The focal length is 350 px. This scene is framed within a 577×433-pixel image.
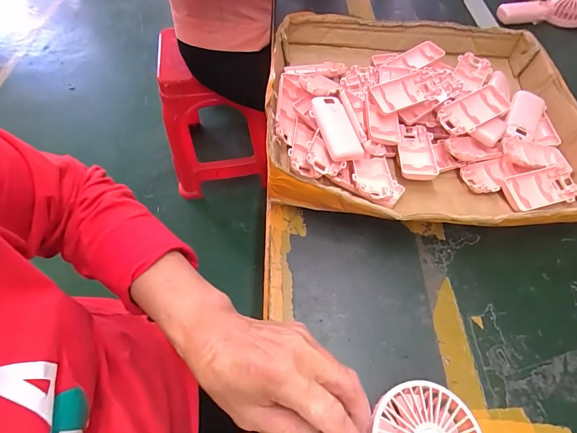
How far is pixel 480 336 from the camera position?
0.347 metres

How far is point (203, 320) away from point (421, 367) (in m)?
0.211

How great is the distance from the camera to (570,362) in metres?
0.330

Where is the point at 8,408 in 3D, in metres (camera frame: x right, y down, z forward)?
(-0.144, 0.098, 0.197)

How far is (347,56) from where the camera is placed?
1.828 ft

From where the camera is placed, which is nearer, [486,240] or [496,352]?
[496,352]

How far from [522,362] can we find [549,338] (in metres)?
0.041

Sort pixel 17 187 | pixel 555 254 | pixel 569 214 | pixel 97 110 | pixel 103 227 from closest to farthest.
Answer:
pixel 17 187 → pixel 103 227 → pixel 569 214 → pixel 555 254 → pixel 97 110

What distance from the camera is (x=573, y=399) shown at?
31.4 cm

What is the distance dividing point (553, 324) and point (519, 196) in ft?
0.473

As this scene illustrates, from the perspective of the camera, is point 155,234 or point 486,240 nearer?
point 155,234

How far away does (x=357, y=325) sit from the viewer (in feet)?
1.169

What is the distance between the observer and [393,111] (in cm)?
43.7

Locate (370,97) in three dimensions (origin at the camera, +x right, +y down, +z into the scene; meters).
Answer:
(0.107, -0.155, 0.445)

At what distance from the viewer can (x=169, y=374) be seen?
0.394 m

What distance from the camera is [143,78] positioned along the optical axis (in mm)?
1578

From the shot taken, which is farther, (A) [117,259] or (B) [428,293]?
(B) [428,293]

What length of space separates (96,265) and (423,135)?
0.397 m

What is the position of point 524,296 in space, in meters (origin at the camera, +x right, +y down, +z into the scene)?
(0.255, 0.086, 0.365)

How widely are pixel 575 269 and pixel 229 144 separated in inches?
47.50

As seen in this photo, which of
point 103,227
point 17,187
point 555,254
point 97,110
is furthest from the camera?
point 97,110

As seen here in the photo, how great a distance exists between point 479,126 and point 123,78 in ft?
5.312

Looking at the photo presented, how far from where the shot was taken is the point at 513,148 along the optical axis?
1.399 ft
